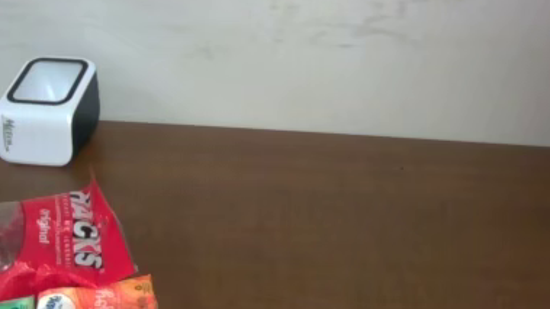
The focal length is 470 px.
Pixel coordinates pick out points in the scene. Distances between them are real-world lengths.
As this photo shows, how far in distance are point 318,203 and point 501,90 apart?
31.3 centimetres

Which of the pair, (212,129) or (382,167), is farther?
(212,129)

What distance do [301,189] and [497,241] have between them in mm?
190

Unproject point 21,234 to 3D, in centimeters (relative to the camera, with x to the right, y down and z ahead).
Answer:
(-18.8, 5.9, 33.1)

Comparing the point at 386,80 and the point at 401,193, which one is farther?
the point at 386,80

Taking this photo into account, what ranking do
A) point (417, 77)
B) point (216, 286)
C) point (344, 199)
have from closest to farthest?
point (216, 286) → point (344, 199) → point (417, 77)

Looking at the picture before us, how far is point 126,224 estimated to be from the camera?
42.0 cm

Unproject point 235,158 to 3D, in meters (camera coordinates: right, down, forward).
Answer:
(-0.047, 0.006, 0.554)

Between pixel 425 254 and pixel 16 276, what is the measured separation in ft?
1.08

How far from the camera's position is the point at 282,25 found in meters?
0.59

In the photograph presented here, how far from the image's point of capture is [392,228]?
0.45m

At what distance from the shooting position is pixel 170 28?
0.59m

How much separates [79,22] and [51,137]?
0.17m

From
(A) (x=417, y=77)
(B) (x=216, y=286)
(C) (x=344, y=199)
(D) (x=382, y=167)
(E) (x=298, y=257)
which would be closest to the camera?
(B) (x=216, y=286)

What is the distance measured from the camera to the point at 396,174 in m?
0.55

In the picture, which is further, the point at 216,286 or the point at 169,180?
the point at 169,180

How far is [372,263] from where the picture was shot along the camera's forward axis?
39.8 centimetres

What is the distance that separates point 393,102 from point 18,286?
0.49 m

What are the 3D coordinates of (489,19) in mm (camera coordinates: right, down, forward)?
(254, -159, 589)

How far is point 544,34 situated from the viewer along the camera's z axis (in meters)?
0.60

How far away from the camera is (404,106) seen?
634 millimetres

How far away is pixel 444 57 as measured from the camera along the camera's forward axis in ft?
1.99

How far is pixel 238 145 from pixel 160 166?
10.8 cm
